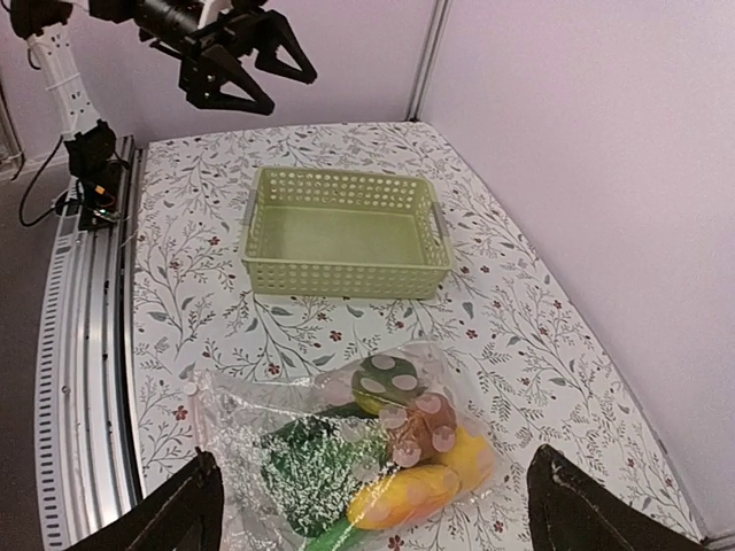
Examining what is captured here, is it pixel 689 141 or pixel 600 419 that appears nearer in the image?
pixel 689 141

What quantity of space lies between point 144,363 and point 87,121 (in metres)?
0.41

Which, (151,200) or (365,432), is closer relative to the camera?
(365,432)

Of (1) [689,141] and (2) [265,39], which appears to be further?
(1) [689,141]

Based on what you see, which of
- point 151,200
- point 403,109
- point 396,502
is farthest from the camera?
point 403,109

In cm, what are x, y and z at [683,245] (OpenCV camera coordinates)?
(45.3, -4.0, 43.7)

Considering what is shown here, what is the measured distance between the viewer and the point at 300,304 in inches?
21.54

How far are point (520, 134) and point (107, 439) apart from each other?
2.765 feet

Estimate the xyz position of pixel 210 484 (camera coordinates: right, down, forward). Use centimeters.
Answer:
(-4.1, 5.5, 8.6)

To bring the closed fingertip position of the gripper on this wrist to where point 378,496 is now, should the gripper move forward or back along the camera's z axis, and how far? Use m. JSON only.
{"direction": "forward", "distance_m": 0.222}

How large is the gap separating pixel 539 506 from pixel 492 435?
414 millimetres

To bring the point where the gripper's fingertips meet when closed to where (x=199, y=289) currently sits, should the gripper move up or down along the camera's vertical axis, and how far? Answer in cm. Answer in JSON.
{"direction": "up", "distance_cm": 2.8}

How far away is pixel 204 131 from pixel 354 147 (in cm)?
36.5

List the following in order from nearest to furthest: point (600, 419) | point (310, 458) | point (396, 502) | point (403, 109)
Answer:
point (396, 502), point (310, 458), point (600, 419), point (403, 109)

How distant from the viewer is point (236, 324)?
1.665 ft

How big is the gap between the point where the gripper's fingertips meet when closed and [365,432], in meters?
0.30

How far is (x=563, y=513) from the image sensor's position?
7.2cm

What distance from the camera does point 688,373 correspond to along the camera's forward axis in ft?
1.46

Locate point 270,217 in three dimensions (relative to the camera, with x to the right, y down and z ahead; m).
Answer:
(-0.167, -0.094, 0.645)

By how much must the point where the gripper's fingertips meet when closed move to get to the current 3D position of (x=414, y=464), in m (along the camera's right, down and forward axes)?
(0.041, 0.128, 0.245)

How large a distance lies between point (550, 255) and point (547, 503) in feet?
2.27

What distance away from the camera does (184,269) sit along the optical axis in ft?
1.81

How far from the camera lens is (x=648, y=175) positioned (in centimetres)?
47.2

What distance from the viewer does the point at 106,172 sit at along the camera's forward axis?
577mm

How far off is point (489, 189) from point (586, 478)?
2.686 ft

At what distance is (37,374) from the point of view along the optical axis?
0.39 metres

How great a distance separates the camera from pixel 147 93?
70.8 centimetres
